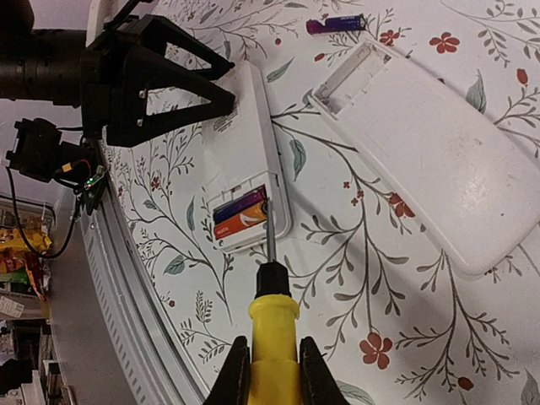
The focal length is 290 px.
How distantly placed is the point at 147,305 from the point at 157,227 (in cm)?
7.7

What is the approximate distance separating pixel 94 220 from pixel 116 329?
174mm

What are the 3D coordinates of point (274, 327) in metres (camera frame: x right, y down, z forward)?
(0.001, 0.041, 0.087)

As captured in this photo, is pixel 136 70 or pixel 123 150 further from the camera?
pixel 123 150

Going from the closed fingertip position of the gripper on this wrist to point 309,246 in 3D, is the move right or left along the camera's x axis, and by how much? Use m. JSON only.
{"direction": "right", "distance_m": 0.019}

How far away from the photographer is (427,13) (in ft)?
0.44

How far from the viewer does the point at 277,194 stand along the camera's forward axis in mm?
164

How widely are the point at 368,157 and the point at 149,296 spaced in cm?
22.7

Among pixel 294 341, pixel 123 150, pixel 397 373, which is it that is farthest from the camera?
pixel 123 150

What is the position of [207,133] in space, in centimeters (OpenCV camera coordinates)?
(-4.7, -4.9, 20.4)

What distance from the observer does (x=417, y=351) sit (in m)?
0.11

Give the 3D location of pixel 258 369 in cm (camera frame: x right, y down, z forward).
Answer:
(-0.4, 4.7, 7.1)

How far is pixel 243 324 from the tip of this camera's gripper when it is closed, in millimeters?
87

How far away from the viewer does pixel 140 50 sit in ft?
0.46

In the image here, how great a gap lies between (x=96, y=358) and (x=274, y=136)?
1.251ft

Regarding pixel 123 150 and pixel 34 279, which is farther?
pixel 34 279

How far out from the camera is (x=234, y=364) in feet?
0.24

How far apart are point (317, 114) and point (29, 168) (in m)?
0.41

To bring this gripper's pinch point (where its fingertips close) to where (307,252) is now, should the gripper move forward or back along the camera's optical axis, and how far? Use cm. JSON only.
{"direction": "forward", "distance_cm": 6.4}

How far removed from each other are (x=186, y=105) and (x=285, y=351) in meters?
0.25

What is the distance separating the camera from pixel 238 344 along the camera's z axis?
0.267 feet

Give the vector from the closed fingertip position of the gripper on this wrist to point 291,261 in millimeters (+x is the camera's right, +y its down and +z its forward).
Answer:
(10, -18, 69)

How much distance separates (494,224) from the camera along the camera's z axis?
3.45 inches

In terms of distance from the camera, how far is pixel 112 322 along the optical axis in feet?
0.94

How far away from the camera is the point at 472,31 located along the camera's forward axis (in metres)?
0.12

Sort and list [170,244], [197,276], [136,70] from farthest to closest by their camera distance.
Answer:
[170,244] → [197,276] → [136,70]

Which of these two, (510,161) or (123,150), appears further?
(123,150)
